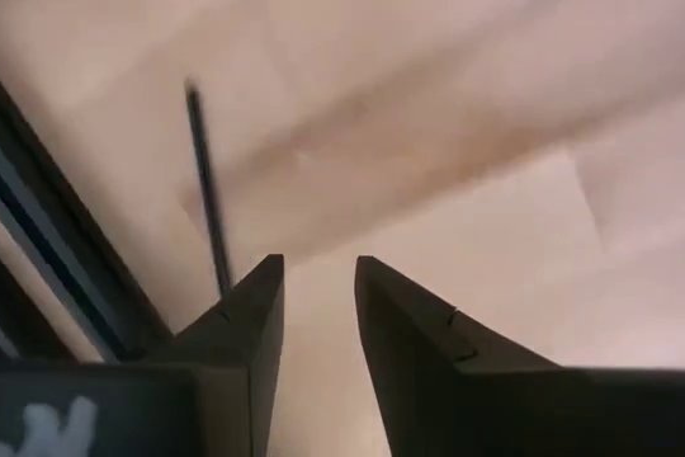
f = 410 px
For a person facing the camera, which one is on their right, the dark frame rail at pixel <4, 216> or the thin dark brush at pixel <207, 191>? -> the dark frame rail
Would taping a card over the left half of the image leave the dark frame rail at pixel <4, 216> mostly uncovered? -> no
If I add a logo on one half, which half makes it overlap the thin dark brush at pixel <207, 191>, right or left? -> left
